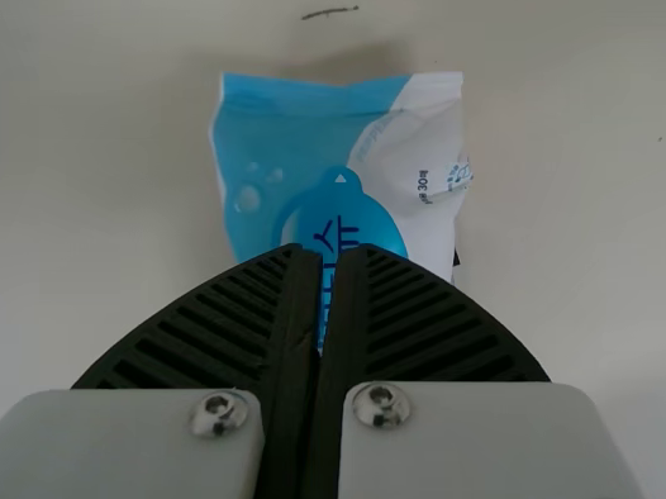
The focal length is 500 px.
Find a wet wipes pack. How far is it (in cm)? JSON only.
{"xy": [331, 169], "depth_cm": 15.4}
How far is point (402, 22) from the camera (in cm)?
19.5
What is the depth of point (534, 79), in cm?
19.8
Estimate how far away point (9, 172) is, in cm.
20.2
